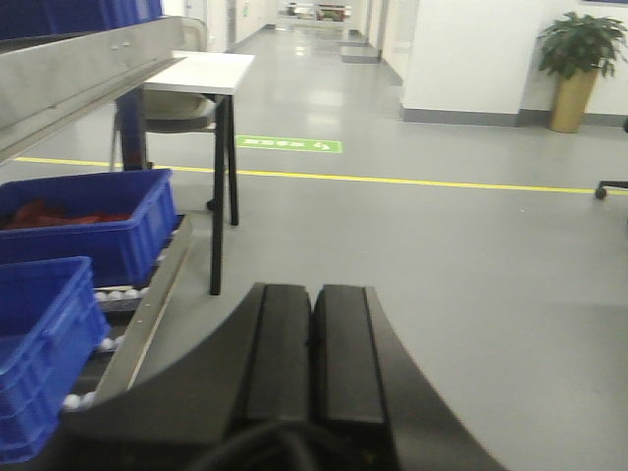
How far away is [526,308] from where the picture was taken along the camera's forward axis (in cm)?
173.2

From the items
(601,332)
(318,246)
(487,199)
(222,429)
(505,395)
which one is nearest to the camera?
(222,429)

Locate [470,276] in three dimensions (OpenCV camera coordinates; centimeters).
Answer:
(64.4, 24.4, 190.5)

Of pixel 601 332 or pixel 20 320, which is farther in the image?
pixel 601 332

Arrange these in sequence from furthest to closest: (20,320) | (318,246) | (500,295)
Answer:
(318,246) → (500,295) → (20,320)

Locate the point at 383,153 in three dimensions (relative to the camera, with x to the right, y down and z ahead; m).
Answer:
(0.512, -0.392, 3.181)

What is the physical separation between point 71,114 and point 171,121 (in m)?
1.50

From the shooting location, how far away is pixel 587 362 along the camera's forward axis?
149.9 centimetres

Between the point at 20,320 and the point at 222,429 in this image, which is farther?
the point at 20,320

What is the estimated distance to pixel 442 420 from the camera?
7.7 cm

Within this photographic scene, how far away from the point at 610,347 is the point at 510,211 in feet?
3.30

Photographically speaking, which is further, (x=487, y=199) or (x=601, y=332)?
(x=487, y=199)

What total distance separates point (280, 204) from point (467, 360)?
1.20m

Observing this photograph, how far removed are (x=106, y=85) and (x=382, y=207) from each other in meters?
1.77

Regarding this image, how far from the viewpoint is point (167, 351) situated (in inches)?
56.81

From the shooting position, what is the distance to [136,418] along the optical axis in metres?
0.07

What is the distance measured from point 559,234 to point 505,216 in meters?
0.25

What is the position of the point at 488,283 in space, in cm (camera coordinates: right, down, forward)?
(69.7, 26.5, 186.7)

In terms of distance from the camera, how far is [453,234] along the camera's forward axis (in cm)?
221.7

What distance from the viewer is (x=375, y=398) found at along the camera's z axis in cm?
8.2

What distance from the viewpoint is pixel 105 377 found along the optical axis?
888mm

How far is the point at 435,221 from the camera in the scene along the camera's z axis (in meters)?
2.33

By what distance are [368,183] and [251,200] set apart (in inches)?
27.26
